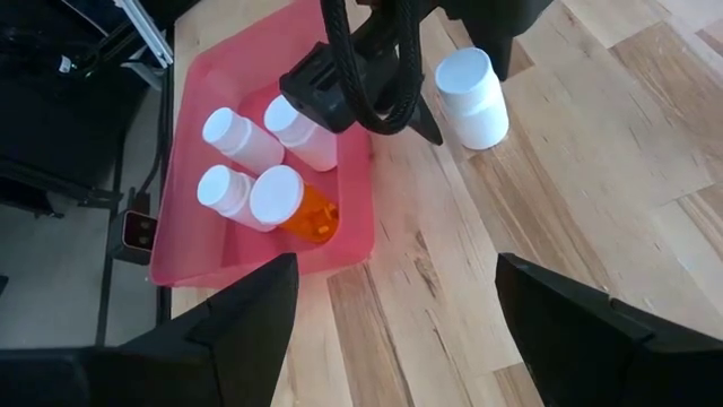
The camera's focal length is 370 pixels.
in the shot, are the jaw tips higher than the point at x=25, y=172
No.
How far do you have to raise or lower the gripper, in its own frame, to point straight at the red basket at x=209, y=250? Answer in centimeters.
Go 11.0 cm down.
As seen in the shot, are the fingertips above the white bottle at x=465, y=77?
No.
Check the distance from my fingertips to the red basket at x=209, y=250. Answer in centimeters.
Around 29.5 cm to the red basket at x=209, y=250.
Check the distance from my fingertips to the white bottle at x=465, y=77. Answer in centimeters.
Around 16.0 cm to the white bottle at x=465, y=77.
